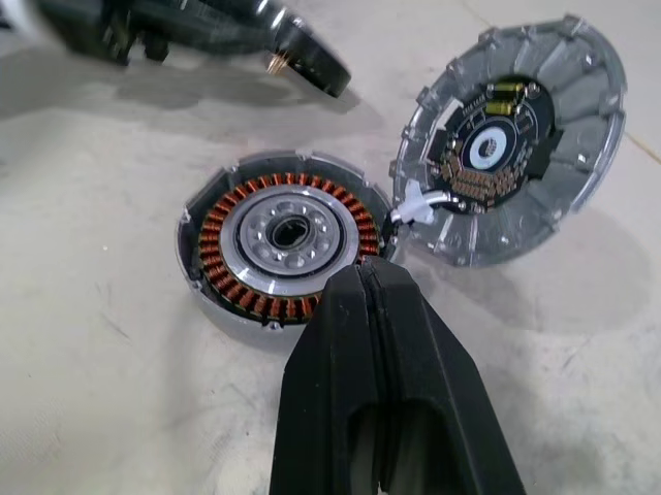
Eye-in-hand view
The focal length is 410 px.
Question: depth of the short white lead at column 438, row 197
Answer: 14.5 centimeters

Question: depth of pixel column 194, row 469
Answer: 12.8 centimeters

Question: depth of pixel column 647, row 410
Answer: 14.7 centimeters

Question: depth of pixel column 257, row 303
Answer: 14.2 centimeters

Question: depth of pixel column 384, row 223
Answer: 16.5 centimeters

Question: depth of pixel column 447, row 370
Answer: 6.3 centimeters

